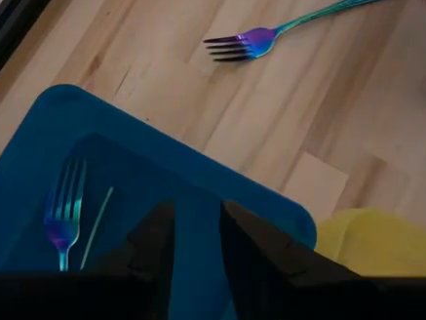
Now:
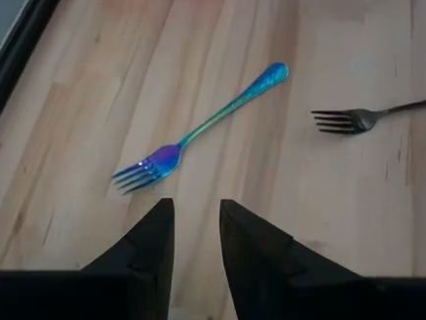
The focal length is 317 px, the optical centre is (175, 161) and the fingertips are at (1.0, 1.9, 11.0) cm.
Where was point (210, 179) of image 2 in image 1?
[297, 72]
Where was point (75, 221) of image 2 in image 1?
[153, 78]
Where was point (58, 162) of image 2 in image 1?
[145, 13]
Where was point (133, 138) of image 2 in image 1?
[227, 10]
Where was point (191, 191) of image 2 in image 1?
[276, 78]
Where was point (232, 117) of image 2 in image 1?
[336, 17]
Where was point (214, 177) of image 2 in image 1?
[303, 72]
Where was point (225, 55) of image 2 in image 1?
out of view
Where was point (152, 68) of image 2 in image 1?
out of view
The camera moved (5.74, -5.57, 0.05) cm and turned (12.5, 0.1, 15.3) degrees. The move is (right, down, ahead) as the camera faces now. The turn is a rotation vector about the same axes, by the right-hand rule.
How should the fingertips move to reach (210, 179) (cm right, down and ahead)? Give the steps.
In image 1: (297, 72)
Lens distortion: small
Corrected for the turn = (297, 72) rotated by (-12.5, -0.1, -15.3) degrees = (273, 115)
Disparity in y = 115 - 179 = -64 px
Pixels from centre = 115 - 161 = -46 px
Depth = (focal length × move down - pixels from centre × move ahead) / disparity = (317 × (-5.57) - (-46) × 0.05) / (-64) = (-1765.69 - (-2.3)) / (-64) = -1763.39 / (-64) = 27.6 cm
Right of the camera = (x - centre x) × depth / focal length = (210 - 175) × 27.6 / 317 = 3.0 cm
Down from the camera = (y - centre y) × depth / focal length = (179 - 161) × 27.6 / 317 = 1.6 cm
From the fingertips = (right, down, depth) - fingertips = (3.0, 1.6, 27.6) - (1.0, 1.9, 11.0) = (2.0, -0.3, 16.6) cm
If I closed now, would that point be between the fingertips? no
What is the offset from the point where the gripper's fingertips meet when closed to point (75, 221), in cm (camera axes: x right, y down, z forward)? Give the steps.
In image 1: (153, 78)
Lens distortion: small
Corrected for the turn = (153, 78) rotated by (-12.5, -0.1, -15.3) degrees = (142, 157)
Disparity in x = 142 - 75 = 67 px
Pixels from centre = 142 - 175 = -33 px
Depth = (focal length × move right - pixels from centre × move ahead) / disparity = (317 × 5.74 - (-33) × 0.05) / 67 = (1819.58 - (-1.65)) / 67 = 1821.23 / 67 = 27.2 cm
Right of the camera = (x - centre x) × depth / focal length = (75 - 175) × 27.2 / 317 = -8.6 cm
Down from the camera = (y - centre y) × depth / focal length = (221 - 161) × 27.2 / 317 = 5.1 cm
From the fingertips = (right, down, depth) - fingertips = (-8.6, 5.1, 27.2) - (1.0, 1.9, 11.0) = (-9.6, 3.2, 16.2) cm
If I closed now, would that point be between the fingertips? no
